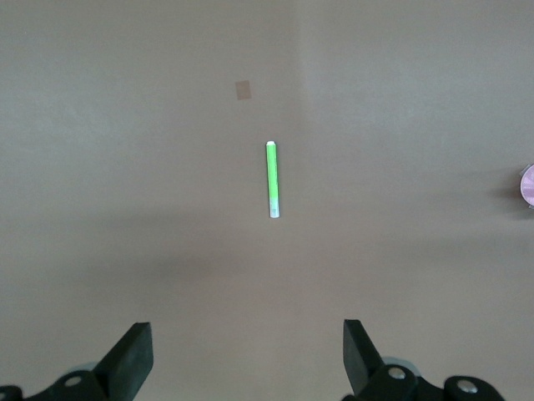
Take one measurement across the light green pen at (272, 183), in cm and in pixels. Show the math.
Actual size ≈ 13.3 cm
Opposite edges: (270, 141), (274, 217)
Apparent size = √((274 − 270)² + (217 − 141)²) = 76 px
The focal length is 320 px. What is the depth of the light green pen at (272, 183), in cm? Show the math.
Distance from the camera = focal length × actual size ÷ apparent size = 320 × 13.3 ÷ 76 = 56.0 cm
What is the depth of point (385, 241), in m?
0.587
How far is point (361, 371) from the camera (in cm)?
11.8
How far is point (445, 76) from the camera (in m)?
0.542
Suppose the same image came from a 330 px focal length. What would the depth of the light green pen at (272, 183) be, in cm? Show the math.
Distance from the camera = focal length × actual size ÷ apparent size = 330 × 13.3 ÷ 76 = 57.8 cm
